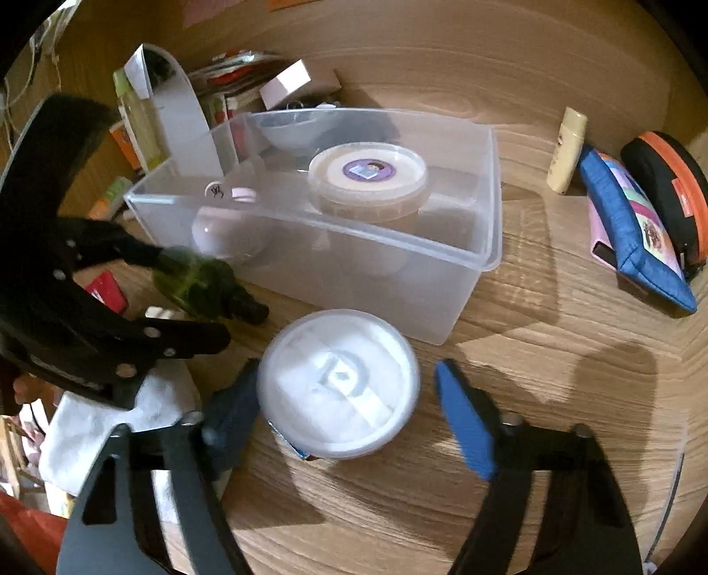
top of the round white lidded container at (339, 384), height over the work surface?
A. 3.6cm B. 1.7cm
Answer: A
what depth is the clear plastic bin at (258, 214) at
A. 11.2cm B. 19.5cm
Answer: A
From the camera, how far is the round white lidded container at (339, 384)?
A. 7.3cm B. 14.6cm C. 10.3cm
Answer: C
